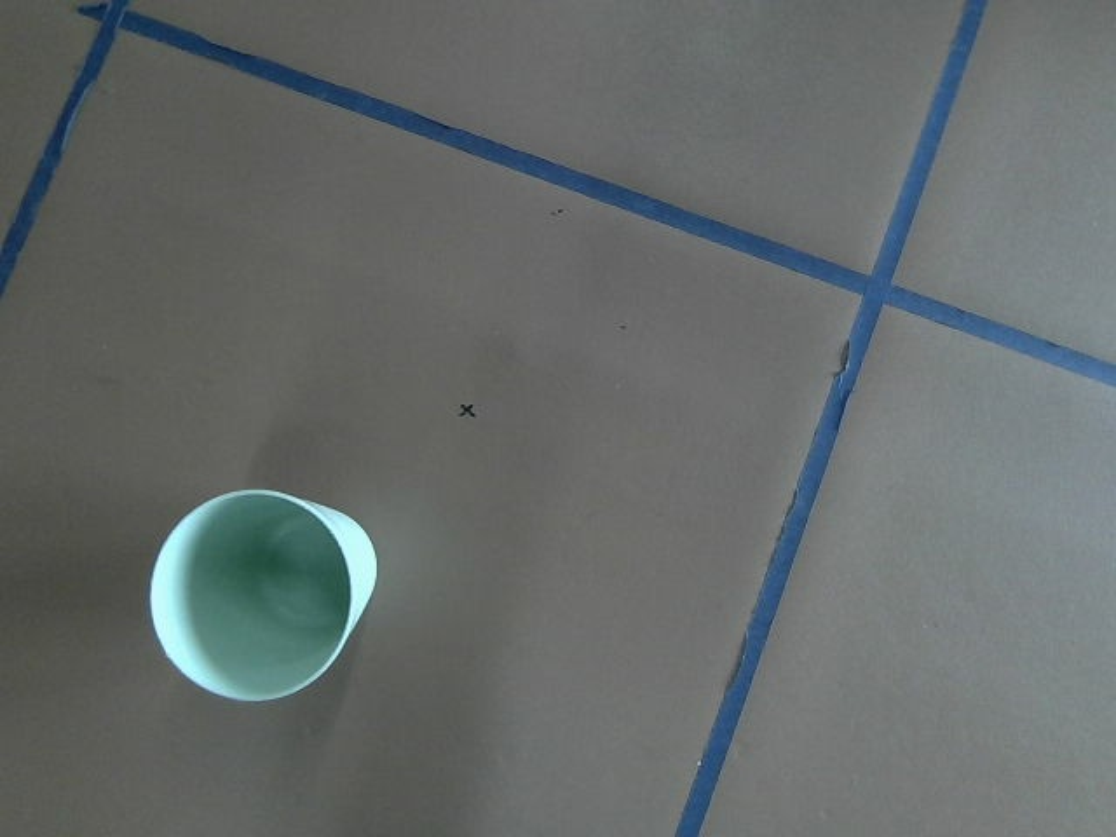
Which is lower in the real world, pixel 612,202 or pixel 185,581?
pixel 612,202
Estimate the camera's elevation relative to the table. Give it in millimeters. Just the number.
384
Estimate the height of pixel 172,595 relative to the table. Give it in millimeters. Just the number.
74
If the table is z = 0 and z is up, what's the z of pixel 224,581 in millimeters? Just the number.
27
